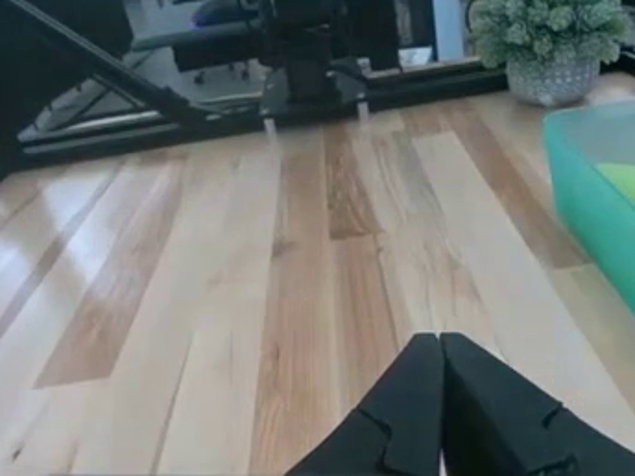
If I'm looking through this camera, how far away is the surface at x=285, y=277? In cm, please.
The surface at x=285, y=277 sits about 41.4 cm away.

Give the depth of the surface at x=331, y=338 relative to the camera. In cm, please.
Looks like 34.5 cm.

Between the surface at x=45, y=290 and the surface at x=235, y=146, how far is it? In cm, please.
I'd say 28.8 cm.

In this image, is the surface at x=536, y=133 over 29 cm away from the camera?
Yes.

